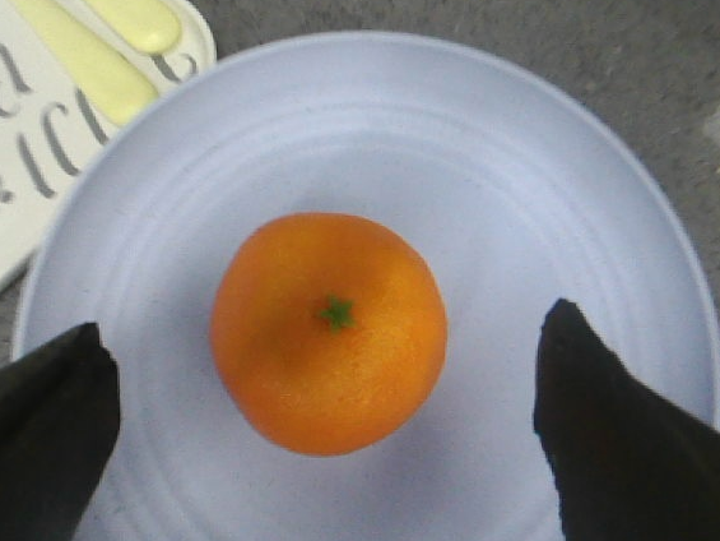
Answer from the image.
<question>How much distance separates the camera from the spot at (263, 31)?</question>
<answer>25.7 centimetres</answer>
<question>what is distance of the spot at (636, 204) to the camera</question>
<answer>22.2 centimetres</answer>
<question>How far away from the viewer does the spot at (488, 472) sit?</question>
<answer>21.3 centimetres</answer>
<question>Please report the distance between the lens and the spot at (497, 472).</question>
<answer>21.3 centimetres</answer>
